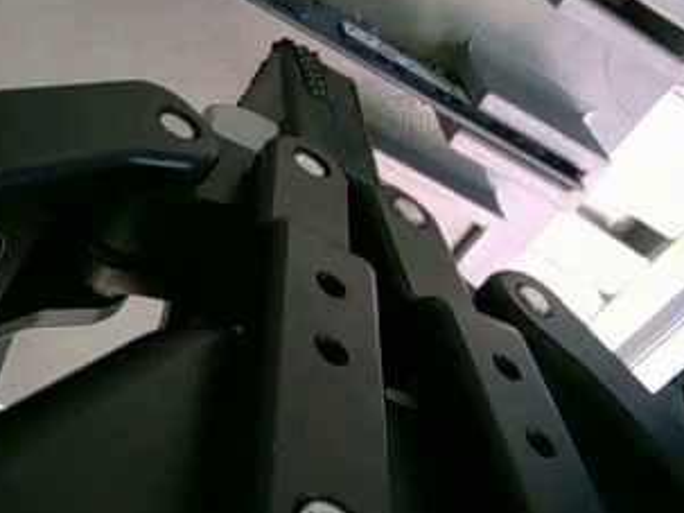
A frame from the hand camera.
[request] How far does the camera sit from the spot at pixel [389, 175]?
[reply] Around 21.3 centimeters.
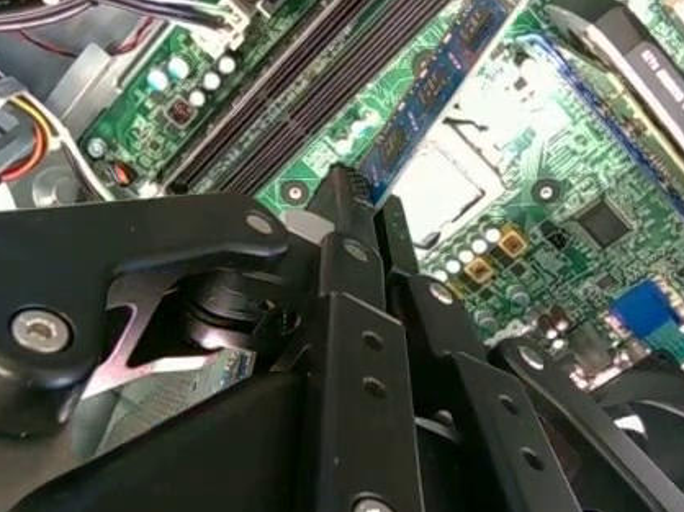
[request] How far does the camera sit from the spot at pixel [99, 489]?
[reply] Around 6.2 centimeters.
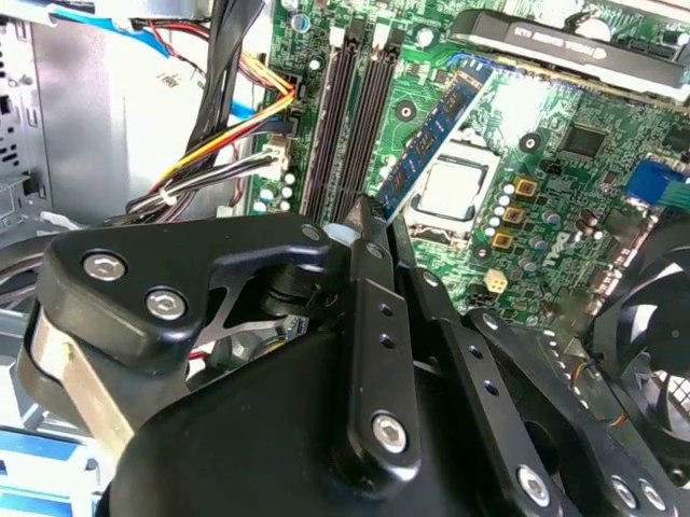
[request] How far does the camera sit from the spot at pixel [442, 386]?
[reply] Around 9.2 centimeters.
